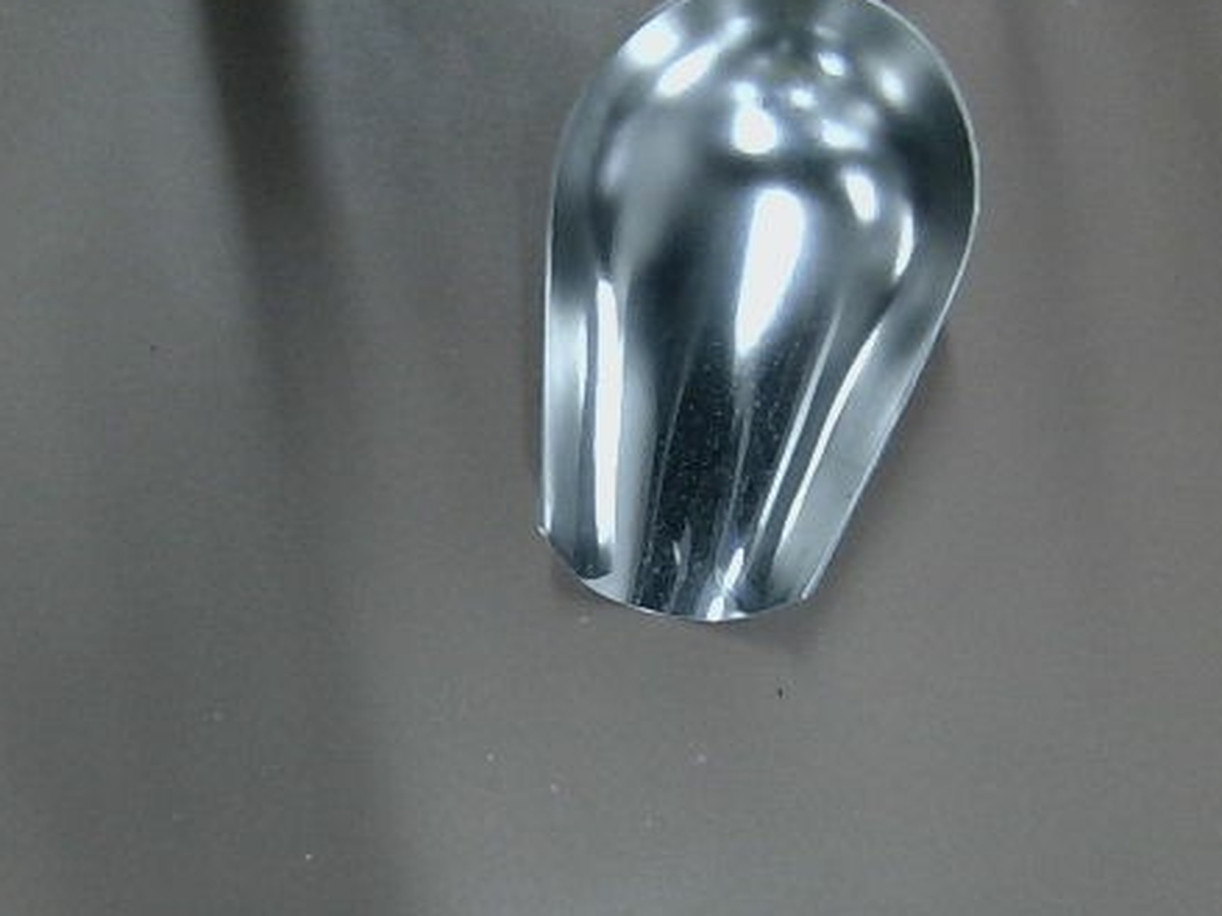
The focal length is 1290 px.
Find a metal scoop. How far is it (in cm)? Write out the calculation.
Position in the image: (764, 207)
Edge pixels: (549, 293), (944, 310)
Span in pixels = √((944 − 549)² + (310 − 293)²) = 395 px
Physical span ≈ 9.3 cm
Depth = focal length × physical span / span in pixels = 1290 × 9.3 / 395 = 30.4 cm
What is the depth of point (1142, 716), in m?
0.336
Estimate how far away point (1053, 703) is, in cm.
33.6
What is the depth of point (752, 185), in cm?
30.1
